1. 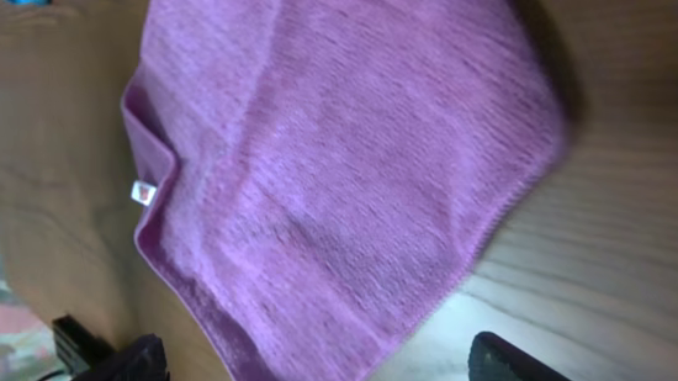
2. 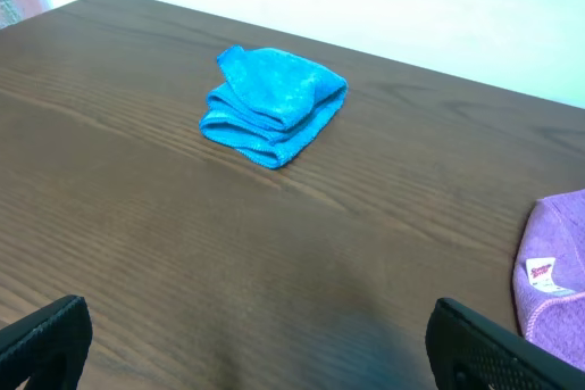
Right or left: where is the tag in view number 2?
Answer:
Right
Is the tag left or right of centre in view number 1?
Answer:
Left
